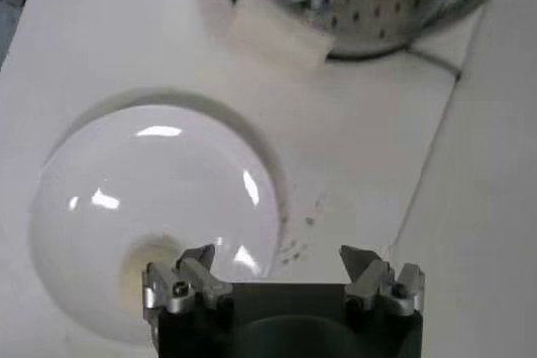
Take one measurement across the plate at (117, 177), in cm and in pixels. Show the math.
Physical span ≈ 31.3 cm
Opposite edges: (38, 273), (257, 156)
Span in the image = √((257 − 38)² + (273 − 156)²) = 248 px
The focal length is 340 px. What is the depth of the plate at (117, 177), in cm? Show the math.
Distance from the camera = focal length × physical span ÷ span in the image = 340 × 31.3 ÷ 248 = 42.9 cm
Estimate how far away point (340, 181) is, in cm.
49.7
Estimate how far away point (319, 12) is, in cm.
32.2
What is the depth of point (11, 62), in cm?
40.1
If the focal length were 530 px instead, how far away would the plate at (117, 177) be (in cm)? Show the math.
Distance from the camera = focal length × physical span ÷ span in the image = 530 × 31.3 ÷ 248 = 66.9 cm
